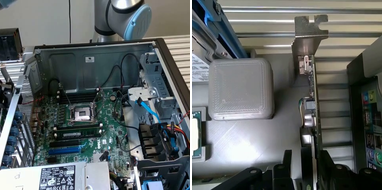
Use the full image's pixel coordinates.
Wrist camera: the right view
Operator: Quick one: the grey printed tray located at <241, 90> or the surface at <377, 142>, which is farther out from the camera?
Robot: the surface at <377, 142>
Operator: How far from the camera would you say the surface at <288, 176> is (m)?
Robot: ~0.087 m
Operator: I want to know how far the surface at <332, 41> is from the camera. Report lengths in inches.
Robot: ~9.1 in
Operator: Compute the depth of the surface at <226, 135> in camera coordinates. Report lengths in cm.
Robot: ~20.0 cm
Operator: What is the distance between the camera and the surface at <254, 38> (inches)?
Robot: ~9.0 in
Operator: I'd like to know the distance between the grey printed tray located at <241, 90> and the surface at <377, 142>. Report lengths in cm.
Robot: ~16.5 cm
